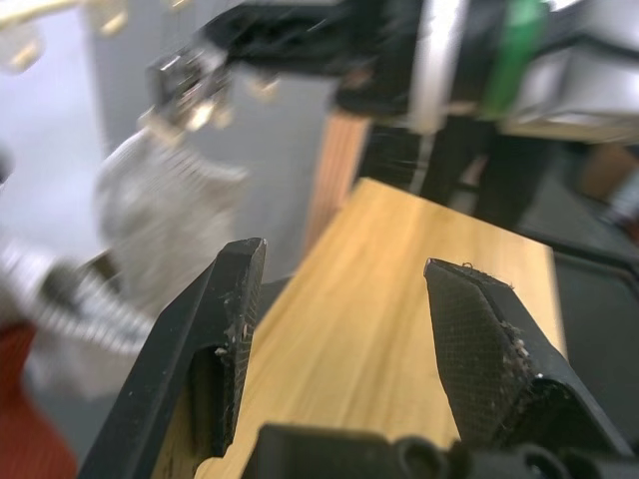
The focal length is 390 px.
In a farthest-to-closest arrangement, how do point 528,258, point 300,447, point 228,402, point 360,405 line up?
point 528,258, point 360,405, point 228,402, point 300,447

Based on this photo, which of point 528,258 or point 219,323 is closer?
point 219,323

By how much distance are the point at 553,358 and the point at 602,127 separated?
0.142m

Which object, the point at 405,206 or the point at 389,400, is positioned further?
the point at 405,206

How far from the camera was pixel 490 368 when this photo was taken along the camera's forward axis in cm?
6.8

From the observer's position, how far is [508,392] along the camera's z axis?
63 millimetres

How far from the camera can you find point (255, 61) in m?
0.168

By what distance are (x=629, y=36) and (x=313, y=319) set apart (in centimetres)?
33.9

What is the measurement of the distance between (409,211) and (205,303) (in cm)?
56.1

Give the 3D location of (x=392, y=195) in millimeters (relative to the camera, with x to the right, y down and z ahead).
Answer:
(122, -71, 636)

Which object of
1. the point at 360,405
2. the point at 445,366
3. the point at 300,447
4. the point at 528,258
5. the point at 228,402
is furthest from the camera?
the point at 528,258

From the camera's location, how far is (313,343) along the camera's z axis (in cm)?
39.1

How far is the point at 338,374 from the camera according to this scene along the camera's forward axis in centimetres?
36.3

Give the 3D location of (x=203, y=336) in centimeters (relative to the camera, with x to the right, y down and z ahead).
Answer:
(-1.8, 1.5, 6.1)

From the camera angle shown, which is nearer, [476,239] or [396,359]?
[396,359]

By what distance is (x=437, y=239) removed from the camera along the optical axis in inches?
21.40

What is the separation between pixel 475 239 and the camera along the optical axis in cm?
55.3

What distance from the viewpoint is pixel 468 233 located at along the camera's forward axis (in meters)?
0.565

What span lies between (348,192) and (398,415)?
36.9 cm

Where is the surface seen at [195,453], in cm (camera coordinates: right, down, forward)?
(-2.0, 3.5, 6.4)

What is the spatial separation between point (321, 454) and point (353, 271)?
17.39 inches

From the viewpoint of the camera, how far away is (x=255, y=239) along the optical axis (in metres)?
0.094
